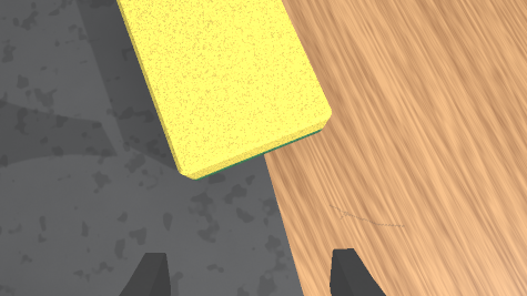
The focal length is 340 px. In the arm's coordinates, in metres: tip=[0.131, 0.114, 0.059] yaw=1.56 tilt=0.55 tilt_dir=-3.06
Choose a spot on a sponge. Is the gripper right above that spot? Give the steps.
Sponge: at (218, 50)
Going straight down, the gripper lands at: (257, 245)
Error right in the picture ≈ -0.015 m
Error up in the picture ≈ 0.091 m
Picture right, in the arm's axes = (cos(yaw), sin(yaw)) = (cos(1.56), sin(1.56)) = (0.011, 1.000)
Picture up, in the arm's axes = (-sin(yaw), cos(yaw)) = (-1.000, 0.011)
Move = error right × picture right + error up × picture up = -0.015 × (0.011, 1.000) + 0.091 × (-1.000, 0.011) = (-0.091, -0.014) m
Goal = tip + move = (0.131, 0.114) + (-0.091, -0.014) = (0.040, 0.100) m
Distance to move = √((-0.091)² + (-0.014)²) = 0.092 m
Lined up (within 0.02 m)? 0.092 ≥ 0.02, so no
